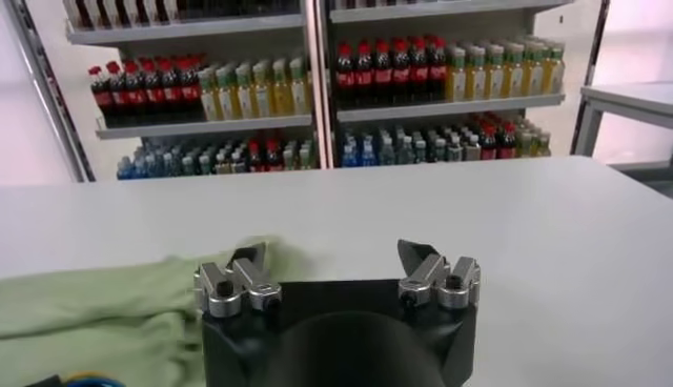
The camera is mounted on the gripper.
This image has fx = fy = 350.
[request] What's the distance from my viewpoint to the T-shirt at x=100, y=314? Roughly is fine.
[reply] 0.31 m.
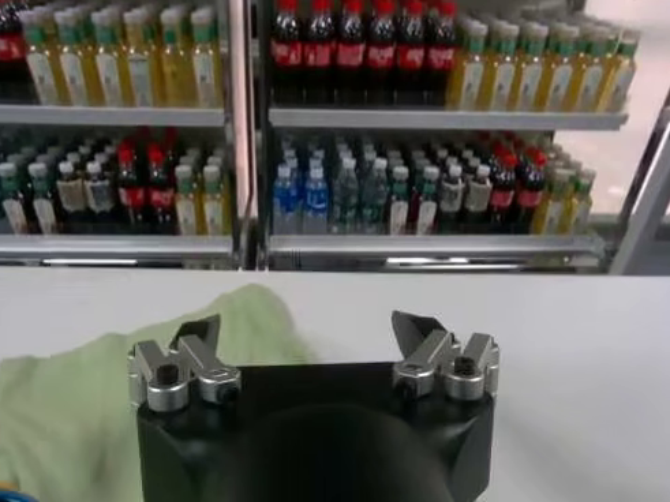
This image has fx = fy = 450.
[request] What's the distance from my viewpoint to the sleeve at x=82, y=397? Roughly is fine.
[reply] 0.22 m.
